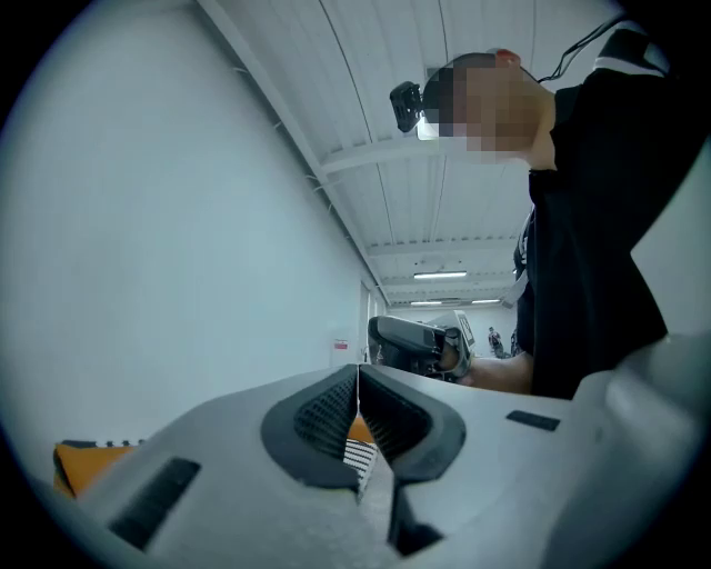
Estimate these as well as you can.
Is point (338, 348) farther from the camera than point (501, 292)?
no
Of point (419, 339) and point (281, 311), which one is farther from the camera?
point (281, 311)
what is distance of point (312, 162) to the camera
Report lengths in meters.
1.22 meters
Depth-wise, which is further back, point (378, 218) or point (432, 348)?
point (378, 218)
